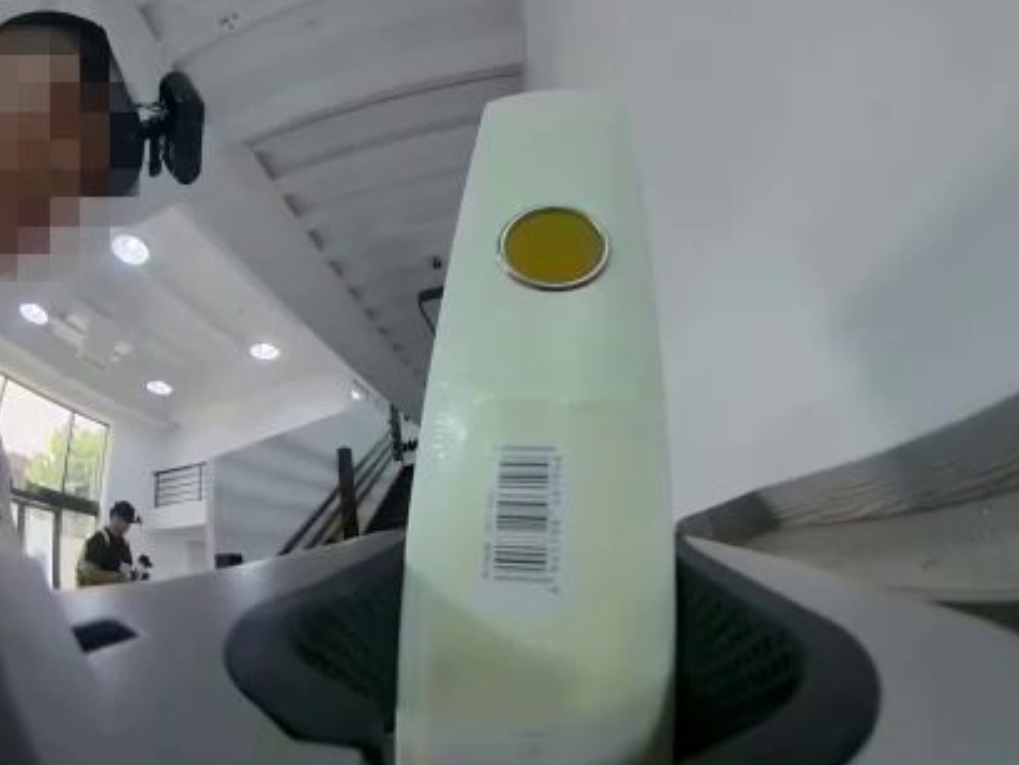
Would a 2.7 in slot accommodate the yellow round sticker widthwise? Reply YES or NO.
YES

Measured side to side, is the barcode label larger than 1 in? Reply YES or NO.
NO

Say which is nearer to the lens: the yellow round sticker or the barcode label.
barcode label

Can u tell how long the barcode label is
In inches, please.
1

